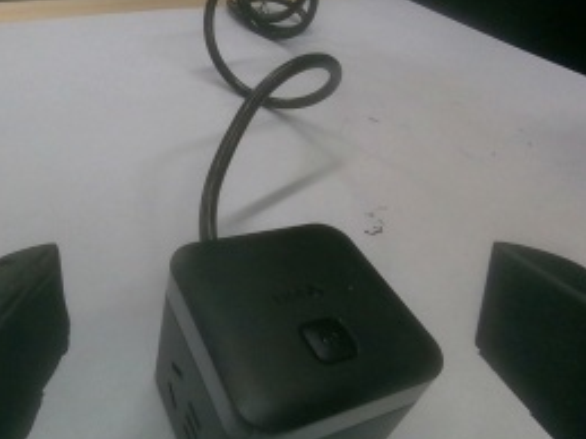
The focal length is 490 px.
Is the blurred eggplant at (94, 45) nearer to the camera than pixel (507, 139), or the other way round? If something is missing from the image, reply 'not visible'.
not visible
